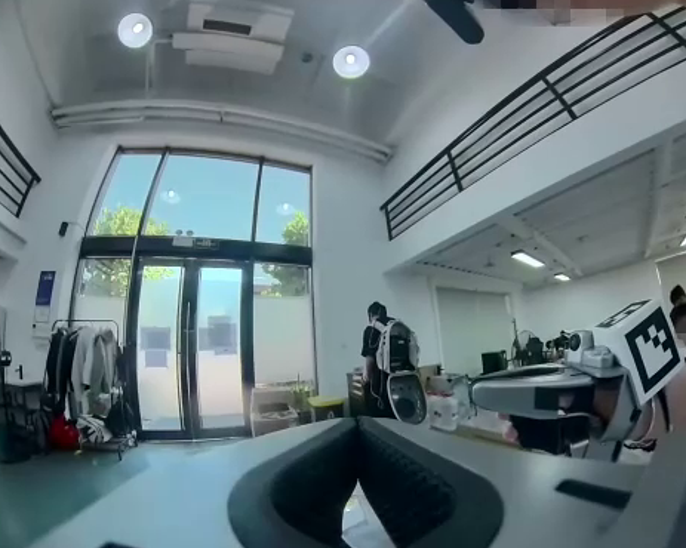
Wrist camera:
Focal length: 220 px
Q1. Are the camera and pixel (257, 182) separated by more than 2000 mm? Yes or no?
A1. yes

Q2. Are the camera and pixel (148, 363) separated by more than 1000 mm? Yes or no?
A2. yes

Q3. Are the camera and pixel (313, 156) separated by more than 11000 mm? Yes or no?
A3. no

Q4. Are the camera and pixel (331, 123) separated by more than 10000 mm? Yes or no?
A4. no

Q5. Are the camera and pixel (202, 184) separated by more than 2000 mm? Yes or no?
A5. yes

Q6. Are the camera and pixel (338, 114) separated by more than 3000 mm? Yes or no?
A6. yes

